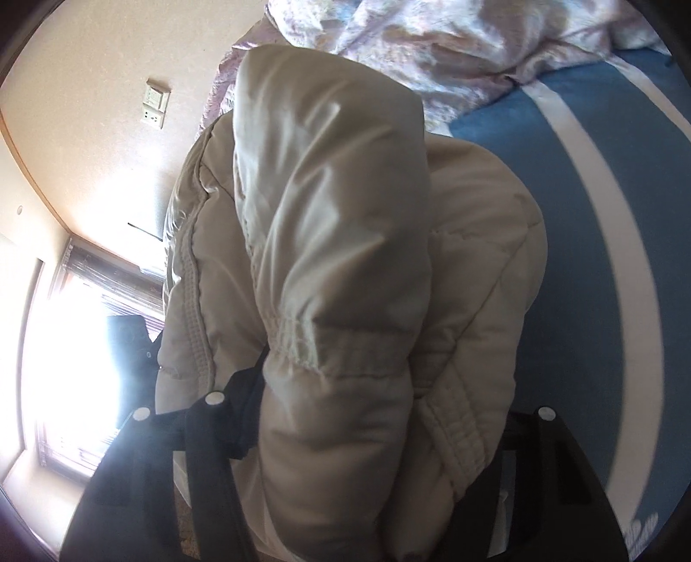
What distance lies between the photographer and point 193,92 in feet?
1.417

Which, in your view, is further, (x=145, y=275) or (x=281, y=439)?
(x=145, y=275)

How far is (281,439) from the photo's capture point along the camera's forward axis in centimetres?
6.4

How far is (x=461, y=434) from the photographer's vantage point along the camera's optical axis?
2.45 inches

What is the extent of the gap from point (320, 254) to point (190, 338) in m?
0.092

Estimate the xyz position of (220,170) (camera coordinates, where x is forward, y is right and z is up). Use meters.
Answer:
(0.142, -0.077, 0.069)

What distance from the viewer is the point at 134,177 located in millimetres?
795

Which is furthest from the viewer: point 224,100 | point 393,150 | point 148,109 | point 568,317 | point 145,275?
point 145,275

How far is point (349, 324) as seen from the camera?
0.199 ft

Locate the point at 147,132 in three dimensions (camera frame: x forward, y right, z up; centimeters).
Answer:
(55.4, -61.2, 46.3)

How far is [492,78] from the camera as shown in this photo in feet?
0.614

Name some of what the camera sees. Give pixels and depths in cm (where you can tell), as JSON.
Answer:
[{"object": "jacket", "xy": [346, 260]}, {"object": "wall switch", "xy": [154, 104], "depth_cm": 44.6}, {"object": "sheet", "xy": [583, 216]}, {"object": "quilt", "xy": [432, 43]}, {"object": "bright window", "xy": [65, 346]}]

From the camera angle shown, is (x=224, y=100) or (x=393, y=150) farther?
(x=224, y=100)

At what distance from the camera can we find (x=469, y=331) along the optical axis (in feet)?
0.235

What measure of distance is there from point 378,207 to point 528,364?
12.8cm

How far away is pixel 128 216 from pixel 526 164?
5.802 ft

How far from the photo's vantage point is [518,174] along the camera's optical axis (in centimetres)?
16.3

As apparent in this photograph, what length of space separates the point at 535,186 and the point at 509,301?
0.138 metres
